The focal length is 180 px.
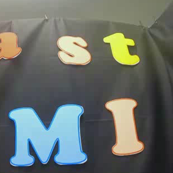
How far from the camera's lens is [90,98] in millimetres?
915

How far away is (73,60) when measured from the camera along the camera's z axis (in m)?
1.014

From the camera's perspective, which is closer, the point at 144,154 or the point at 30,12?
the point at 144,154

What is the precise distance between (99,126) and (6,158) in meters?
0.466

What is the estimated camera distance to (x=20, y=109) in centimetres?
79.7

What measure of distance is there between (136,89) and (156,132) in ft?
0.931

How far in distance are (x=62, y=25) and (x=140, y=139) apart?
2.953 feet

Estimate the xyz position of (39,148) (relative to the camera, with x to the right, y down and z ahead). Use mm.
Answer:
(-199, 307, 731)

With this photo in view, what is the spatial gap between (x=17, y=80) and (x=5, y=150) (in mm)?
399

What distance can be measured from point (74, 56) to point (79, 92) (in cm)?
25.9

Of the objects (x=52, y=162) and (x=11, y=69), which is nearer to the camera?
(x=52, y=162)

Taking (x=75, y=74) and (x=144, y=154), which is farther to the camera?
(x=75, y=74)

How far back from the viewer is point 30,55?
96.5 centimetres

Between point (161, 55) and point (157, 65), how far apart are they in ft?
0.347

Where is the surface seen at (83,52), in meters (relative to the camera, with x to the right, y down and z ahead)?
(-0.008, -0.227, 1.058)

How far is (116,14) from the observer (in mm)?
1996

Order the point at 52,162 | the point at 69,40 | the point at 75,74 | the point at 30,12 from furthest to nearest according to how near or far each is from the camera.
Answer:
the point at 30,12, the point at 69,40, the point at 75,74, the point at 52,162

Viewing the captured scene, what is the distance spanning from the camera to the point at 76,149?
0.767 m

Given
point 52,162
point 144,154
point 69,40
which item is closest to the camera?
point 52,162

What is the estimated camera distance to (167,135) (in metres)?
0.886

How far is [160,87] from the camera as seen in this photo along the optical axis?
3.366 ft

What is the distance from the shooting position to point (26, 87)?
34.02 inches

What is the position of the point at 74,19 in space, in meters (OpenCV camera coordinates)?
(-0.044, -0.538, 1.202)
